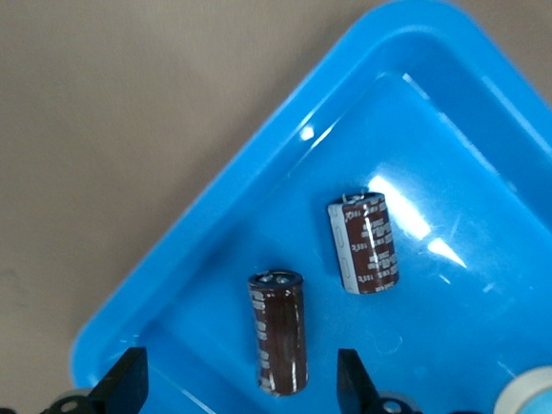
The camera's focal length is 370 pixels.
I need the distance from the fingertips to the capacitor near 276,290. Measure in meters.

0.041 m in a straight line.

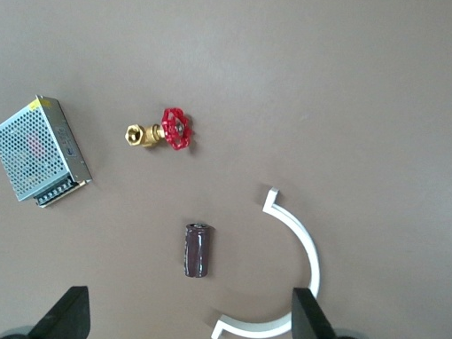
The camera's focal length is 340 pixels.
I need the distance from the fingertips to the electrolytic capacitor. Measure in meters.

0.253 m in a straight line.

